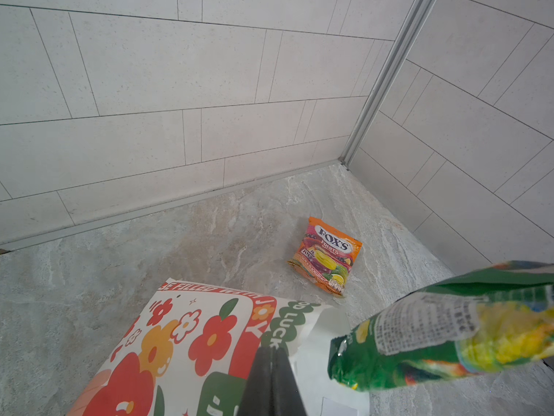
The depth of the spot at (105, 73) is 14 in.
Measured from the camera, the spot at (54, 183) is 16 in away.
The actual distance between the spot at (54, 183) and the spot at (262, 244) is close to 16 in.
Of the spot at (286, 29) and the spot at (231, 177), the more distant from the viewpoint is the spot at (231, 177).
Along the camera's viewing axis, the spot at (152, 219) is 20 in out.
